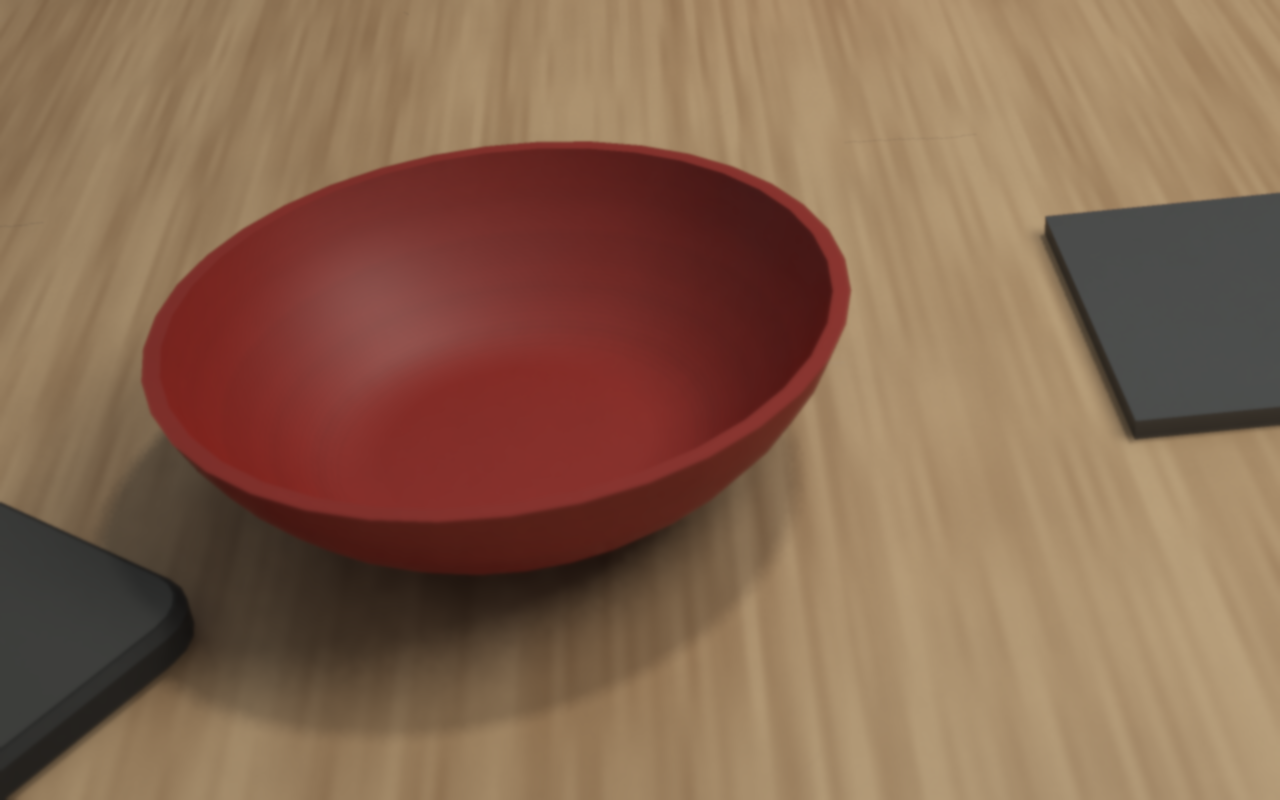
Estimate the distance from the camera to the bowl near <499, 352>.
Answer: 36.7 centimetres
Give me the direct distance from the bowl near <499, 352> to the surface at <418, 713>.
Answer: 9.3 centimetres
From the camera, how far is the surface at <699, 434>?
Answer: 33.8 centimetres
